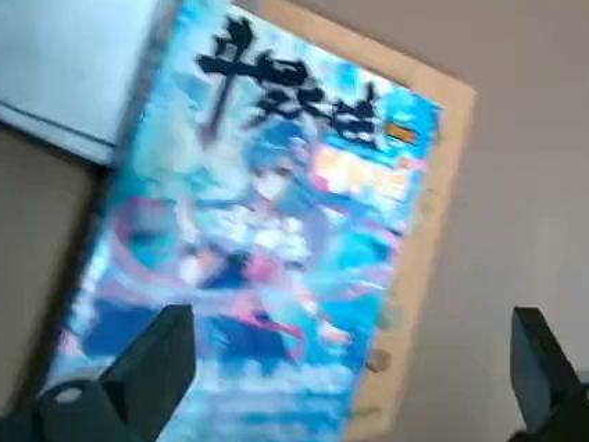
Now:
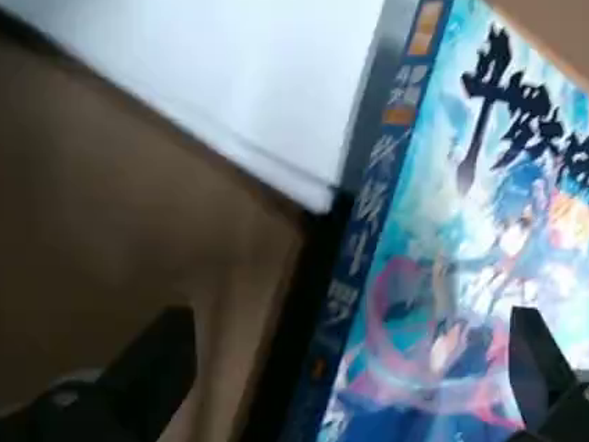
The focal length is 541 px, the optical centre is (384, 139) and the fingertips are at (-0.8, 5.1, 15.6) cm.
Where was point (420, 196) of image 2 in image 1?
[157, 151]
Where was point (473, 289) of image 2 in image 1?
[225, 223]
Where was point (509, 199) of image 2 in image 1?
[262, 153]
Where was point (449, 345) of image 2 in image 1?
[202, 264]
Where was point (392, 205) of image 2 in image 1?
[130, 158]
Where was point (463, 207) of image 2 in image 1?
[207, 160]
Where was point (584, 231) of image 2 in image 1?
[356, 178]
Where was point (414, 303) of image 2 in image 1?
[159, 232]
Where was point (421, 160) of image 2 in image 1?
[156, 124]
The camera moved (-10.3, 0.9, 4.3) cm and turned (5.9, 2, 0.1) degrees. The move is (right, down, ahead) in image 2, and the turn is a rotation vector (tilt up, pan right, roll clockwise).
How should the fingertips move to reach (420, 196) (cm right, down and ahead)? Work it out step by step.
Match in image 1: (157, 151)
Lens distortion: small
Without the rotation = (157, 151) rotated by (-5.9, -2, -0.1) degrees = (133, 208)
Shift in x = 133 - 420 = -287 px
Pixels from centre = 133 - 384 = -251 px
Depth = (focal length × move right - pixels from centre × move ahead) / shift = (541 × (-10.3) - (-251) × 4.3) / (-287) = (-5572.3 - (-1079.3)) / (-287) = -4493 / (-287) = 15.7 cm
Right of the camera = (x - centre x) × depth / focal length = (420 - 384) × 15.7 / 541 = 1.0 cm
Down from the camera = (y - centre y) × depth / focal length = (196 - 139) × 15.7 / 541 = 1.7 cm
Offset = (right, down, depth) - fingertips = (1.0, 1.7, 15.7) - (-0.8, 5.1, 15.6) = (1.8, -3.4, 0.1) cm
Between the fingers? no
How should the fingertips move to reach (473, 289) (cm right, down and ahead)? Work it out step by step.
Match in image 1: (225, 223)
Lens distortion: small
Without the rotation = (225, 223) rotated by (-5.9, -2, -0.1) degrees = (201, 283)
Shift in x = 201 - 473 = -272 px
Pixels from centre = 201 - 384 = -183 px
Depth = (focal length × move right - pixels from centre × move ahead) / shift = (541 × (-10.3) - (-183) × 4.3) / (-272) = (-5572.3 - (-786.9)) / (-272) = -4785.4 / (-272) = 17.6 cm
Right of the camera = (x - centre x) × depth / focal length = (473 - 384) × 17.6 / 541 = 2.9 cm
Down from the camera = (y - centre y) × depth / focal length = (289 - 139) × 17.6 / 541 = 4.9 cm
Offset = (right, down, depth) - fingertips = (2.9, 4.9, 17.6) - (-0.8, 5.1, 15.6) = (3.7, -0.2, 2.0) cm
Between the fingers? no
